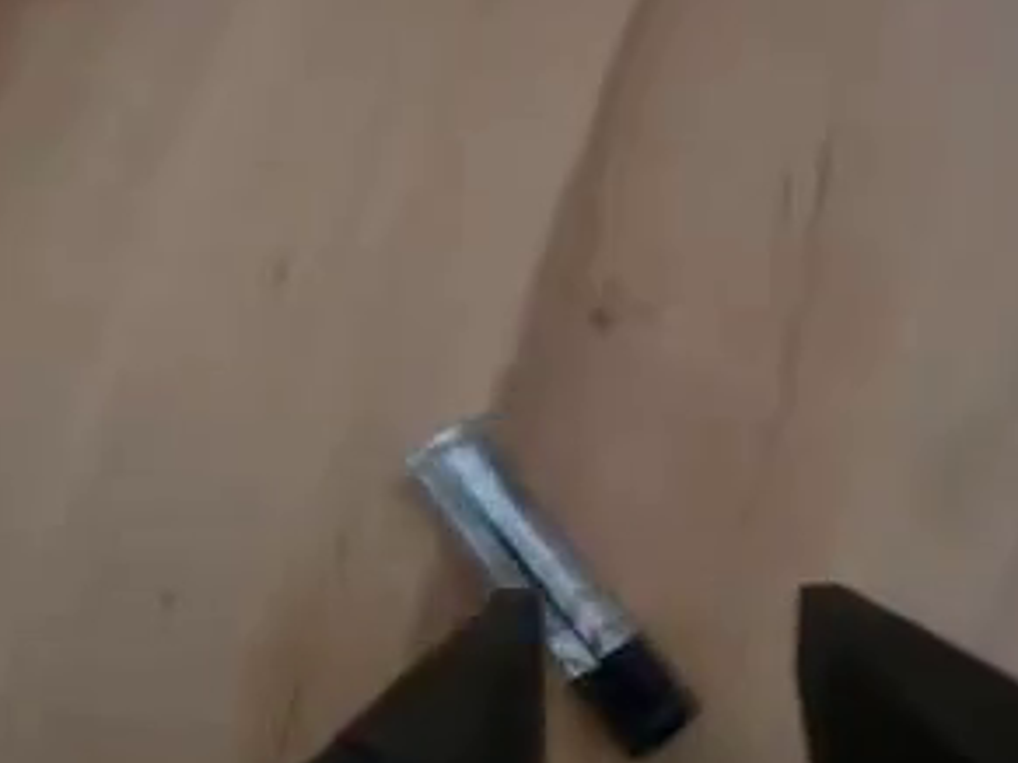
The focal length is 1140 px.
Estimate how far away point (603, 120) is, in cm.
14.7
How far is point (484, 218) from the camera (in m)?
0.142
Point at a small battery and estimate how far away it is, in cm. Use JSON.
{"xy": [627, 684], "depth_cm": 13.0}
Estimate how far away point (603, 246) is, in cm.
14.4
